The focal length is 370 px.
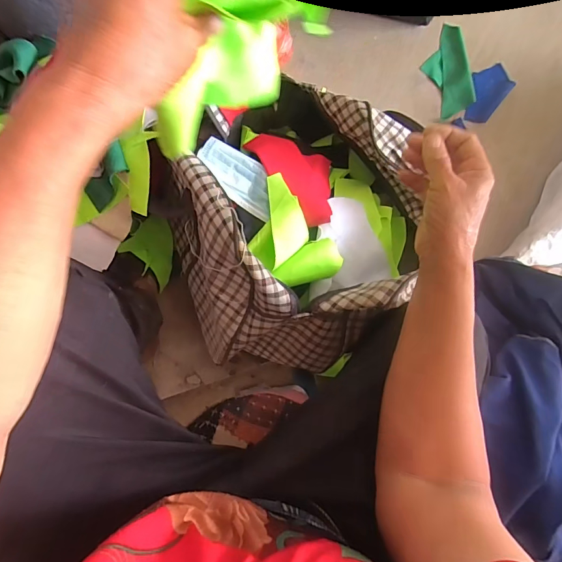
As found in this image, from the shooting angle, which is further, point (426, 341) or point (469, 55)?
point (469, 55)

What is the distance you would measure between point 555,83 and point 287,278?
0.743 m

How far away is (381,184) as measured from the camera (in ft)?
2.083

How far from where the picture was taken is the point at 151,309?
1.847 ft

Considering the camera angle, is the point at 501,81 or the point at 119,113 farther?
the point at 501,81

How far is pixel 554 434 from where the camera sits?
1.586 feet

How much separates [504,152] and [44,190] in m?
0.836

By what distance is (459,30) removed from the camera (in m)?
0.762

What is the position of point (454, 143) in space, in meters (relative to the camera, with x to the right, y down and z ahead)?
(0.163, -0.129, 0.352)

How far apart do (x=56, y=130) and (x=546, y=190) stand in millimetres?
830

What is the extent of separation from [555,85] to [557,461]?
0.747m

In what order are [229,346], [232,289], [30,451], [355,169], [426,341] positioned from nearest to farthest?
[30,451], [426,341], [232,289], [229,346], [355,169]

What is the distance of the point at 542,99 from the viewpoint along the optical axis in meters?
0.778

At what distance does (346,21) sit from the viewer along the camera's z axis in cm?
73.8

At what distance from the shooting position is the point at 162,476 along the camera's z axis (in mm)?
316

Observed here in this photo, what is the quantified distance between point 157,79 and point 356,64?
656mm

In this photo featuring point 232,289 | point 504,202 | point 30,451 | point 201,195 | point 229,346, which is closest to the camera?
point 30,451

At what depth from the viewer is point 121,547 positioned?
212mm

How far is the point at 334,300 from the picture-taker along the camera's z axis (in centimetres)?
46.4

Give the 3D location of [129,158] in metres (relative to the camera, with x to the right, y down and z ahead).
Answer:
(-0.188, -0.152, 0.464)

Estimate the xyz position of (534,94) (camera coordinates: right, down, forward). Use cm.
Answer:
(52.5, -38.6, 77.8)

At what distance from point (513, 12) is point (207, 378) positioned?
3.202 feet

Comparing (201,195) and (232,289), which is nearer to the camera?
(201,195)
